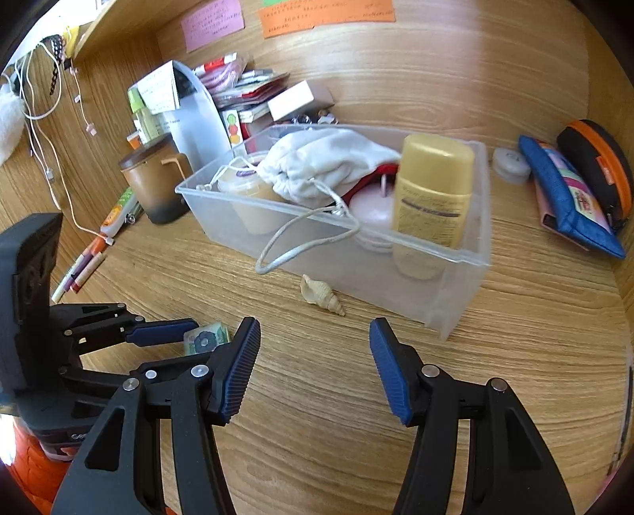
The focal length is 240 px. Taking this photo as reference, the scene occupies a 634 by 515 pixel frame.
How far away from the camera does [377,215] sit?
0.177 meters

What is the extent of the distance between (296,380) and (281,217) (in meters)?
0.104

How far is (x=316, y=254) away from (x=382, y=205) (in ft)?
0.217

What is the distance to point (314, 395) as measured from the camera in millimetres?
136

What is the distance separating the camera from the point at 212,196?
0.177m

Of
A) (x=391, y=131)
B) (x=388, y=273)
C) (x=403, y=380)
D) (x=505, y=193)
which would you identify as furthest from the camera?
(x=505, y=193)

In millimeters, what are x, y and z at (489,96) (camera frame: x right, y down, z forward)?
(250, -238, 216)

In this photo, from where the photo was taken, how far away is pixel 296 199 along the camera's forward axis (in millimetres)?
169

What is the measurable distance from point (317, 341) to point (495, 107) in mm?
386

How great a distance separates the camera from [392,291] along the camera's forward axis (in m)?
0.145

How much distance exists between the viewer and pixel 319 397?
0.134 metres

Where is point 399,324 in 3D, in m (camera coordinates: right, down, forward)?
(0.060, 0.042, 0.158)

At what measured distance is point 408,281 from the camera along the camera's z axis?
12.7cm

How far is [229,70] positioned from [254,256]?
289 mm

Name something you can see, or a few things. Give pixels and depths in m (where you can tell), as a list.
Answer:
- black-orange case (602, 166)
- blue pouch (567, 198)
- pale seashell (319, 295): 0.172 m

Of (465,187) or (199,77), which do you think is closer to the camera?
(465,187)

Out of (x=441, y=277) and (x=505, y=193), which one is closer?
(x=441, y=277)

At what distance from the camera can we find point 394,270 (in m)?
0.127
